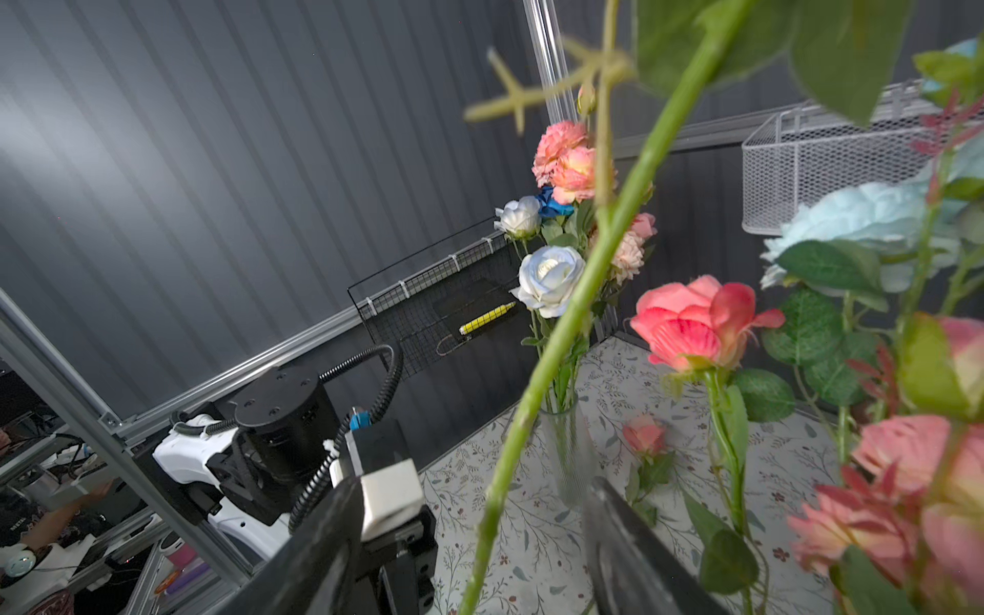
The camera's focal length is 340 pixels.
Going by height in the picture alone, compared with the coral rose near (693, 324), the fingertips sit lower.
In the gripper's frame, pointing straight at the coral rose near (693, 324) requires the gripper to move down.
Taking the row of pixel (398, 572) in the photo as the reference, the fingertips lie above it.
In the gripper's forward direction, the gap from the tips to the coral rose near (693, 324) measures 12 centimeters.
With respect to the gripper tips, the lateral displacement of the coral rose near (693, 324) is 14 centimeters to the right.
